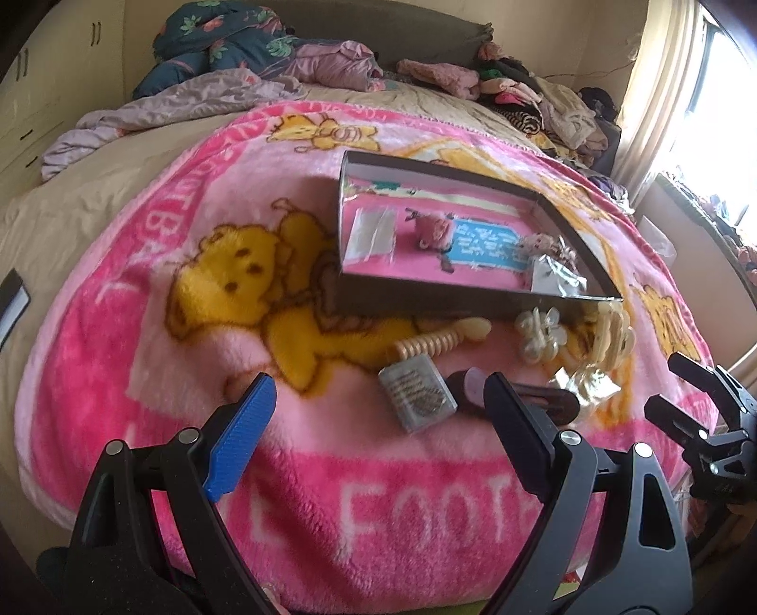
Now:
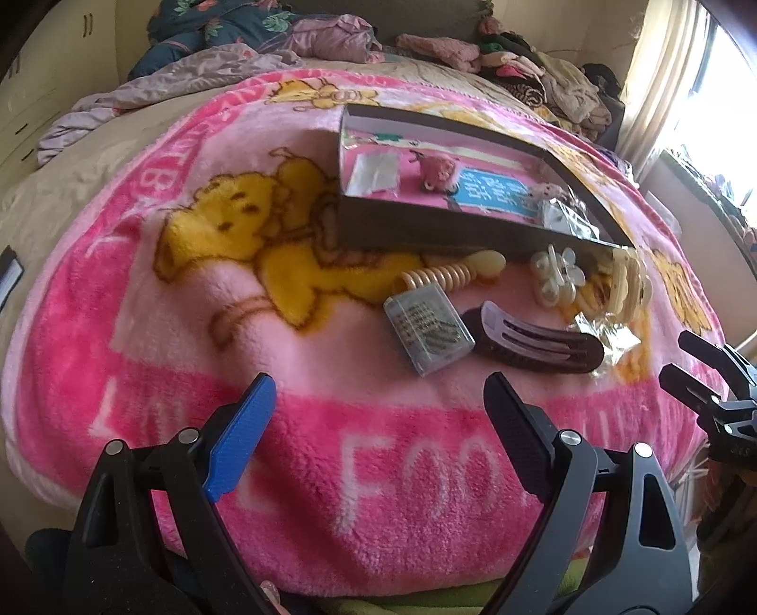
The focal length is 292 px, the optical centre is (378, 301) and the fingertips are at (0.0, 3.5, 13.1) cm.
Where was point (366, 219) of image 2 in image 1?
[363, 291]
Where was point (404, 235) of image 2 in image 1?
[398, 304]
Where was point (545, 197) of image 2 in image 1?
[535, 250]
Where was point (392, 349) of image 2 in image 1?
[385, 411]
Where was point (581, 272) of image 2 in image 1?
[563, 331]
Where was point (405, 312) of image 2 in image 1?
[396, 380]
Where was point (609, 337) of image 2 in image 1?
[587, 389]
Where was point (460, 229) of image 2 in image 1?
[450, 296]
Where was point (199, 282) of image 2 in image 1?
[212, 346]
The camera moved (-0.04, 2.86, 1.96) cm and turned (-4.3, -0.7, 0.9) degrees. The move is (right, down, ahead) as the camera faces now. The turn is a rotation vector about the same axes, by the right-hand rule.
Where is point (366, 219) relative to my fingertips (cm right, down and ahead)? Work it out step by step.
In image 1: (363, 291)
Lens distortion: small
Corrected for the turn = (363, 291) rotated by (4.3, 0.7, -0.9) degrees = (366, 269)
Shift in y = 269 - 219 = 50 px
Pixels from centre = 269 - 301 = -32 px
Depth = (focal length * move down - pixels from centre * move ahead) / shift = (292 * 2.86 - (-32) * 1.96) / 50 = (835.12 - (-62.72)) / 50 = 897.84 / 50 = 18.0 cm
Right of the camera: about -0.7 cm
Down from the camera: about -5.2 cm
Offset = (right, down, depth) - fingertips = (-0.7, -5.2, 18.0) - (0.0, 3.5, 13.1) = (-0.7, -8.7, 4.9) cm
Between the fingers? no
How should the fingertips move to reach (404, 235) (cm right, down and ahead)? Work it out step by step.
In image 1: (398, 304)
Lens distortion: small
Corrected for the turn = (398, 304) rotated by (4.3, 0.7, -0.9) degrees = (402, 282)
Shift in y = 282 - 235 = 47 px
Pixels from centre = 282 - 301 = -19 px
Depth = (focal length * move down - pixels from centre * move ahead) / shift = (292 * 2.86 - (-19) * 1.96) / 47 = (835.12 - (-37.24)) / 47 = 872.36 / 47 = 18.6 cm
Right of the camera = (x - centre x) * depth / focal length = (404 - 378) * 18.6 / 292 = 1.7 cm
Down from the camera = (y - centre y) * depth / focal length = (235 - 301) * 18.6 / 292 = -4.2 cm
Offset = (right, down, depth) - fingertips = (1.7, -4.2, 18.6) - (0.0, 3.5, 13.1) = (1.7, -7.7, 5.5) cm
Between the fingers? no
